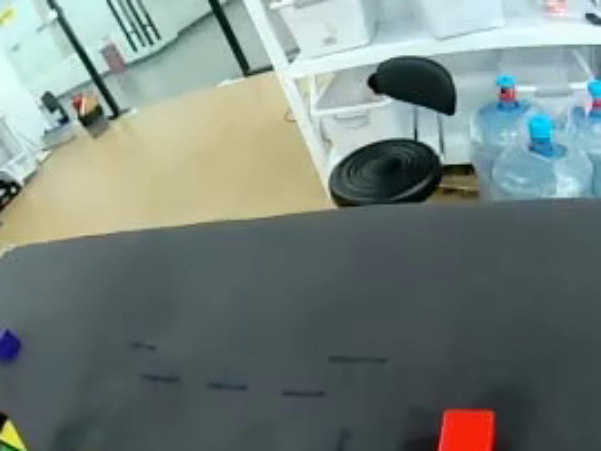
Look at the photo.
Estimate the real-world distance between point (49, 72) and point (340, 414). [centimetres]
473.4 cm
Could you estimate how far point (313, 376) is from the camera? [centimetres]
33.4 cm
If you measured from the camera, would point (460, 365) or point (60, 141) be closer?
point (460, 365)
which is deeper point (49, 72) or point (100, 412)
point (49, 72)
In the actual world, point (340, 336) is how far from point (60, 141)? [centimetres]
486.6 cm
